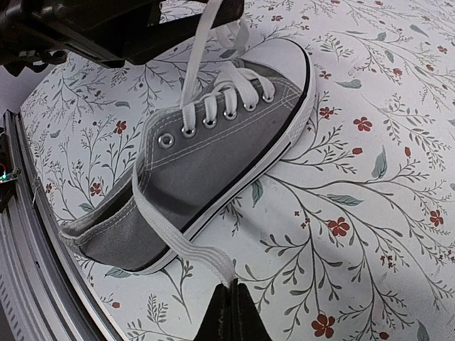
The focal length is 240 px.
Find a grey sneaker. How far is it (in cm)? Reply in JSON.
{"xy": [207, 148], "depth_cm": 15.9}
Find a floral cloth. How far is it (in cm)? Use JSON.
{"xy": [340, 241], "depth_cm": 15.8}
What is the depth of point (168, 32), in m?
0.127
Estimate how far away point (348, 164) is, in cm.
18.1
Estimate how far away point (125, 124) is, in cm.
25.8
